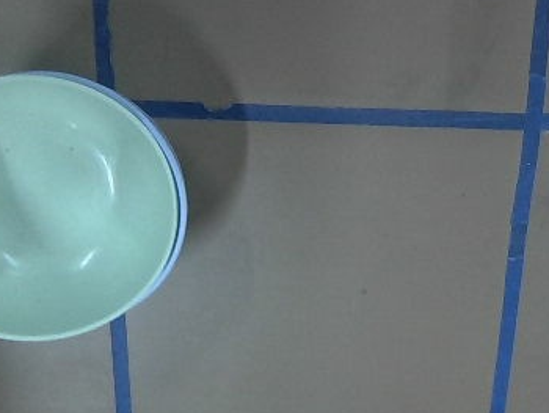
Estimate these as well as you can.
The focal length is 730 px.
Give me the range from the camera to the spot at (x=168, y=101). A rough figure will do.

43 cm.

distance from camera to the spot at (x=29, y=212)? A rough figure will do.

43 cm.

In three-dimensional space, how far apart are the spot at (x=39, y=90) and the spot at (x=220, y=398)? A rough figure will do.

22 cm.

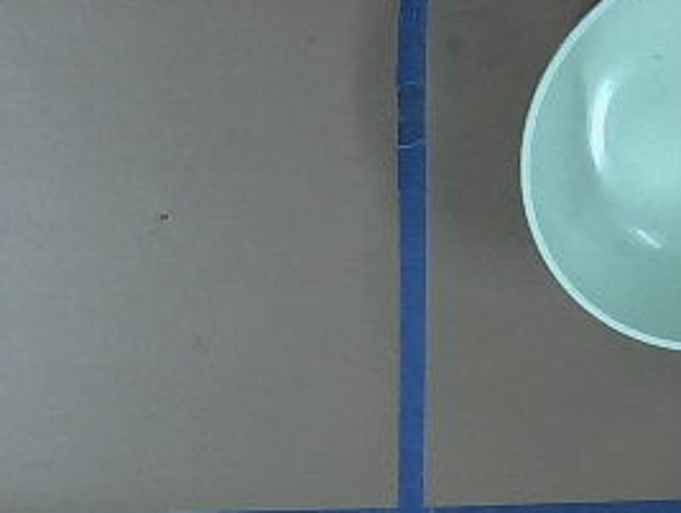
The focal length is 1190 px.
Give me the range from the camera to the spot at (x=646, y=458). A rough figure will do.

48 cm.

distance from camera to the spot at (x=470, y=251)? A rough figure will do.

45 cm.

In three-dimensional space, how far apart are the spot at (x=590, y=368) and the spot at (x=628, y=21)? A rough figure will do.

14 cm.

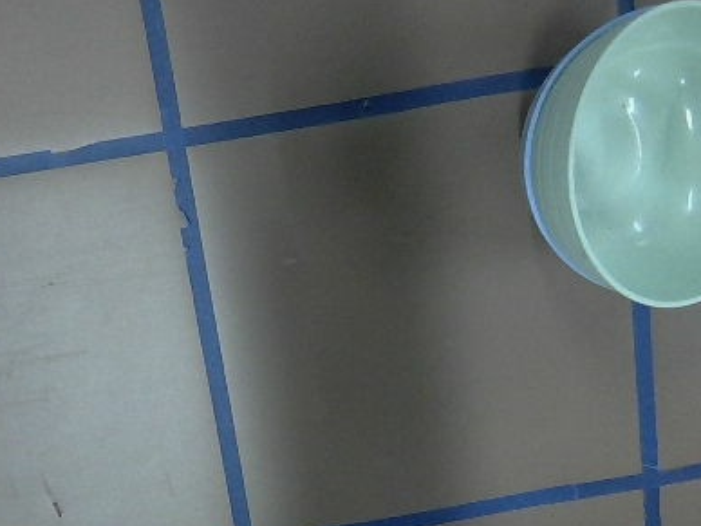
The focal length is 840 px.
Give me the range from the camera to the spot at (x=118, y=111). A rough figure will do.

42 cm.

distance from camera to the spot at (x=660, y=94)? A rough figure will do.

44 cm.

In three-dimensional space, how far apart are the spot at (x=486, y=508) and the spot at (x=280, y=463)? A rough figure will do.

12 cm.

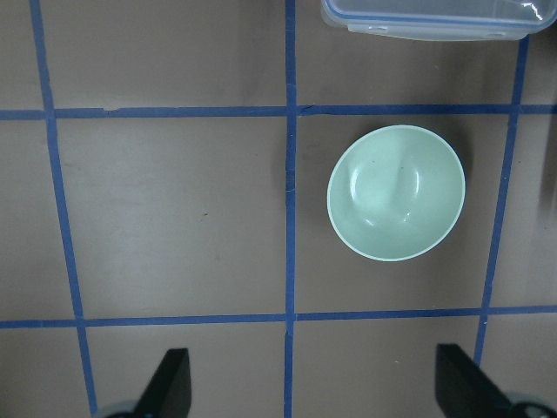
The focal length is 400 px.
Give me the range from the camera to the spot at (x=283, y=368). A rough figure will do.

50 cm.

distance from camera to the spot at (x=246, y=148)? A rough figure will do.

43 cm.

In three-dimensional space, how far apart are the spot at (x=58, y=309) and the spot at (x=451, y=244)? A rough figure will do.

46 cm.

